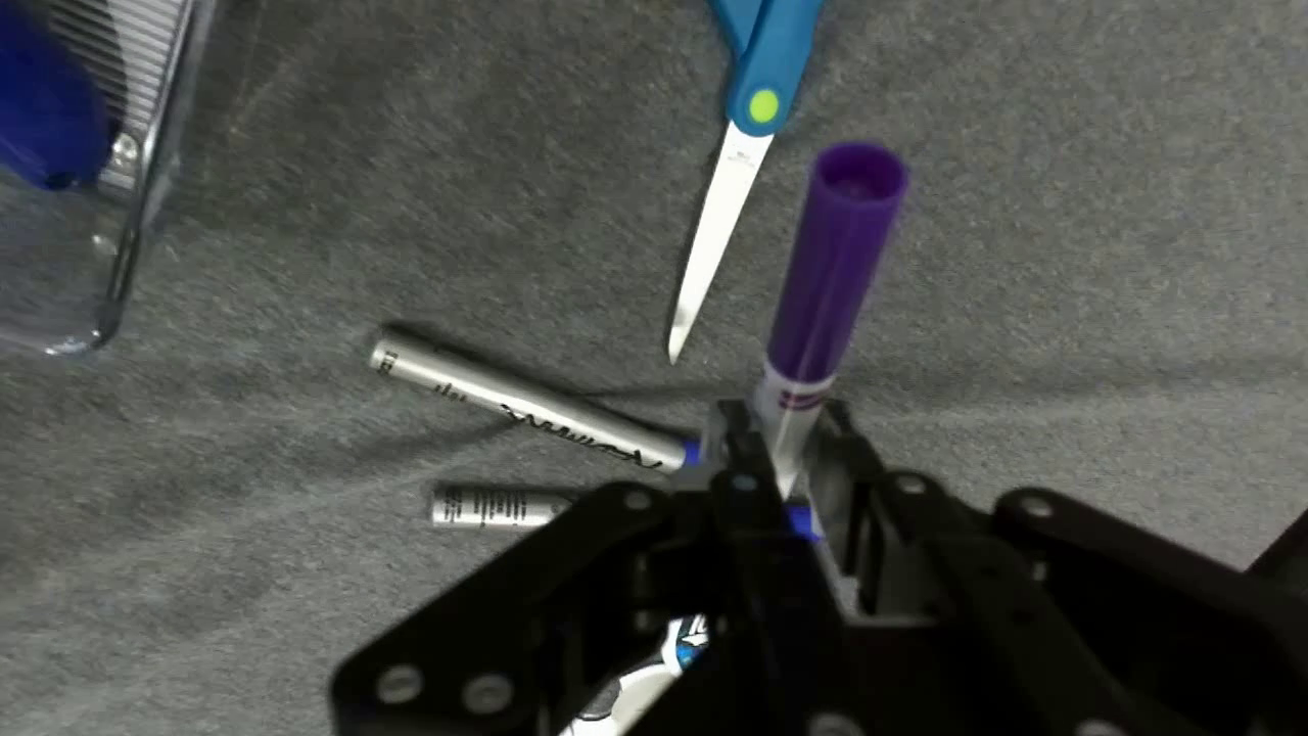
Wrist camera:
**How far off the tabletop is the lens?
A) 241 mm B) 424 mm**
A

